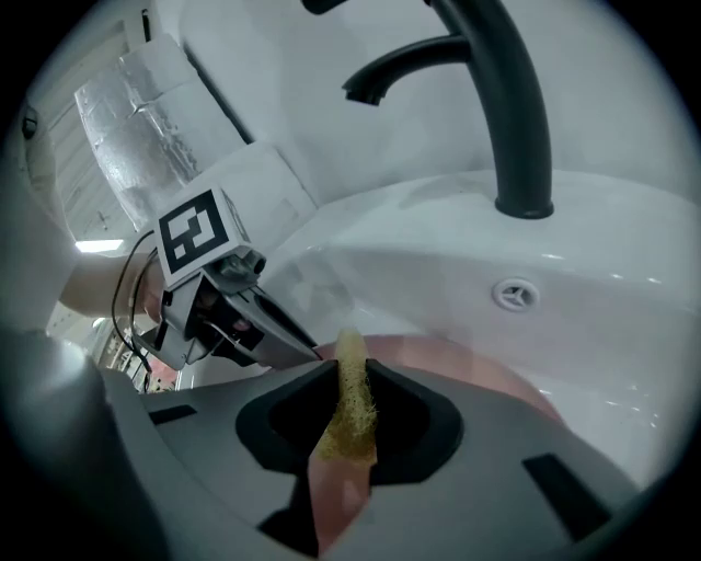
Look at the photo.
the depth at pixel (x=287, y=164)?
~338 millimeters.
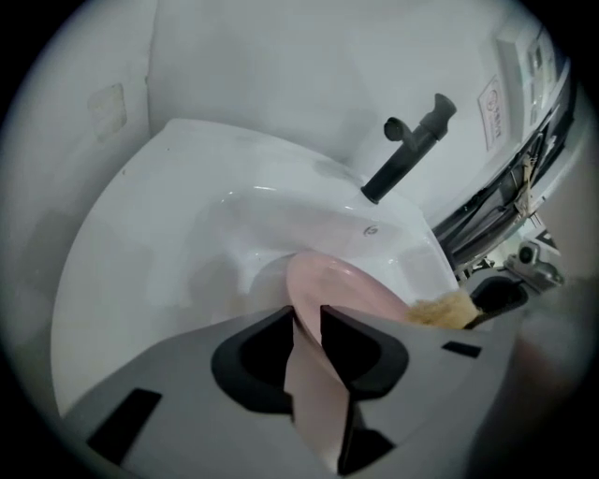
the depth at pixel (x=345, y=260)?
~294 millimeters.
